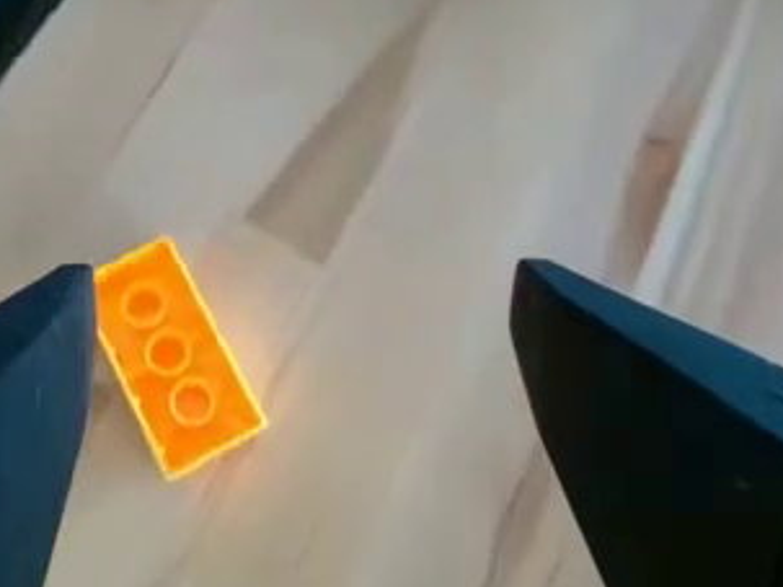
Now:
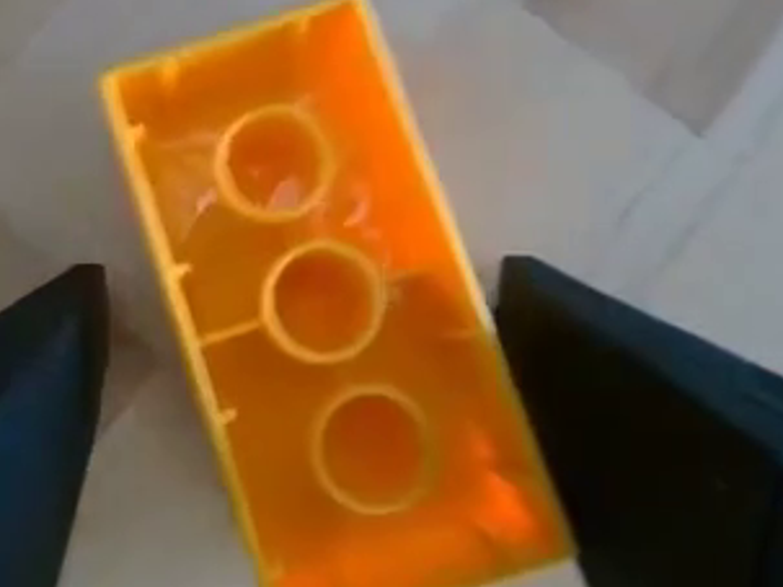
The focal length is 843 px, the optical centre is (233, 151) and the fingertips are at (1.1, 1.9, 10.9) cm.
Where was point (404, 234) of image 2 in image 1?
[194, 328]
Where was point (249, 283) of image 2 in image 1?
[140, 350]
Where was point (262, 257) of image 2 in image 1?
[143, 340]
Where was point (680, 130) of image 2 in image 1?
[314, 265]
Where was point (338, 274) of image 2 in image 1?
[172, 343]
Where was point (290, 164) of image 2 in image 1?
[150, 304]
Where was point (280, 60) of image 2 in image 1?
[143, 265]
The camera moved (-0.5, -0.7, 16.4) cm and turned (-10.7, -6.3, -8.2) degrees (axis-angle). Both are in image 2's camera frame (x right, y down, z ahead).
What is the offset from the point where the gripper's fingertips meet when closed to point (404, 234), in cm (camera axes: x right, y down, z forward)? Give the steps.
In image 1: (194, 328)
Lens distortion: small
Without the rotation = (194, 328) rotated by (10.7, 6.3, 8.2) degrees = (273, 168)
Disparity in x = 273 - 404 = -131 px
Pixels from centre = 273 - 233 = 40 px
Depth = (focal length * move right - pixels from centre * move ahead) / disparity = (843 * (-0.5) - 40 * 16.4) / (-131) = (-421.5 - 656) / (-131) = -1077.5 / (-131) = 8.2 cm
Right of the camera = (x - centre x) * depth / focal length = (404 - 233) * 8.2 / 843 = 1.7 cm
Down from the camera = (y - centre y) * depth / focal length = (234 - 151) * 8.2 / 843 = 0.8 cm
Offset = (right, down, depth) - fingertips = (1.7, 0.8, 8.2) - (1.1, 1.9, 10.9) = (0.6, -1.1, -2.7) cm
Between the fingers? no
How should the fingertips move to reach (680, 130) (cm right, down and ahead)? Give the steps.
In image 1: (314, 265)
Lens distortion: small
Without the rotation = (314, 265) rotated by (10.7, 6.3, 8.2) degrees = (402, 125)
Disparity in x = 402 - 680 = -278 px
Pixels from centre = 402 - 233 = 169 px
Depth = (focal length * move right - pixels from centre * move ahead) / disparity = (843 * (-0.5) - 169 * 16.4) / (-278) = (-421.5 - 2771.6) / (-278) = -3193.1 / (-278) = 11.5 cm
Right of the camera = (x - centre x) * depth / focal length = (680 - 233) * 11.5 / 843 = 6.1 cm
Down from the camera = (y - centre y) * depth / focal length = (130 - 151) * 11.5 / 843 = -0.3 cm
Offset = (right, down, depth) - fingertips = (6.1, -0.3, 11.5) - (1.1, 1.9, 10.9) = (5.0, -2.2, 0.6) cm
Between the fingers? no
